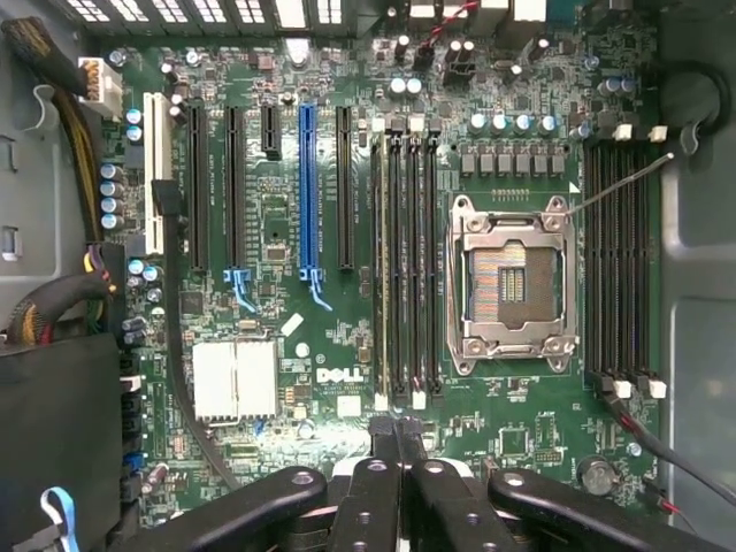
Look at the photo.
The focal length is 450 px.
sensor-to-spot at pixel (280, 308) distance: 258 millimetres
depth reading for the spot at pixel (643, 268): 264 millimetres
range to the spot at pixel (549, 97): 263 millimetres
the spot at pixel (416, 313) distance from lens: 259 millimetres
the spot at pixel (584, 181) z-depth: 265 millimetres
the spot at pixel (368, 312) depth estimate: 260 millimetres
